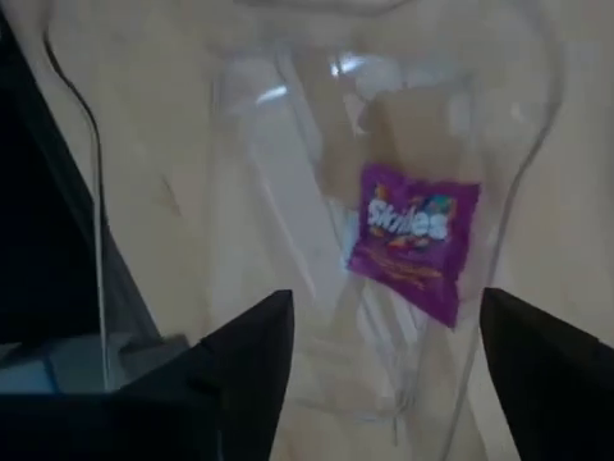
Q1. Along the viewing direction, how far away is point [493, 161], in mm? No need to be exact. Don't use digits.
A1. two hundred fifteen millimetres

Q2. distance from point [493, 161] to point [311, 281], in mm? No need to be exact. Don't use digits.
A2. one hundred twenty-six millimetres

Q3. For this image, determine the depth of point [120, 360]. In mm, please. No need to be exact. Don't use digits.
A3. three hundred fourteen millimetres

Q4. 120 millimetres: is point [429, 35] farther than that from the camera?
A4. yep

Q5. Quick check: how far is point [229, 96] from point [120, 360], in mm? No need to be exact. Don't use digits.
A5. two hundred seven millimetres

